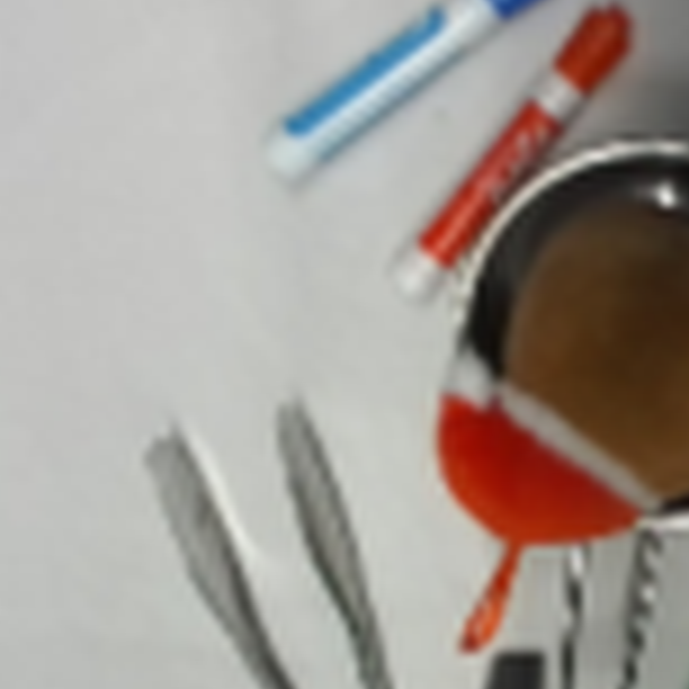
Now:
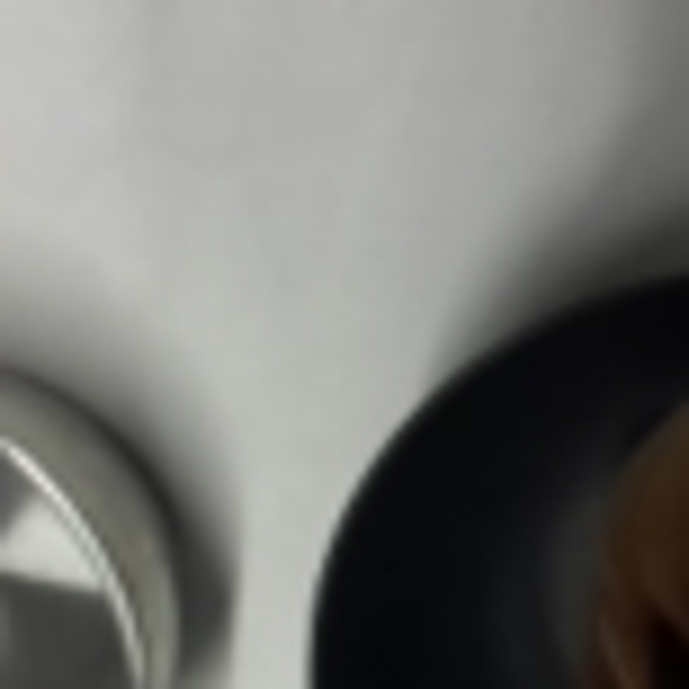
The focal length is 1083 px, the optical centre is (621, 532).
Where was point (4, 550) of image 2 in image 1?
hidden
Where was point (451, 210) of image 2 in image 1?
out of view
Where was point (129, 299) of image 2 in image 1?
out of view
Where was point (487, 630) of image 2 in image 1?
out of view
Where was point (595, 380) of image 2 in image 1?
out of view
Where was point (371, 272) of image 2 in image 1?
out of view
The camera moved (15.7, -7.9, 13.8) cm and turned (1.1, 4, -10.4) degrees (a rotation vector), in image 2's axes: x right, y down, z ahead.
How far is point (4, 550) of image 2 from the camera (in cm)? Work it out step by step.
Same point in image 1: hidden, so can't triangulate
Depth by eye ≈ 27.7 cm
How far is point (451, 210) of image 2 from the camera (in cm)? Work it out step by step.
Same point in image 1: out of view, so can't triangulate
Depth by eye ≈ 24.8 cm
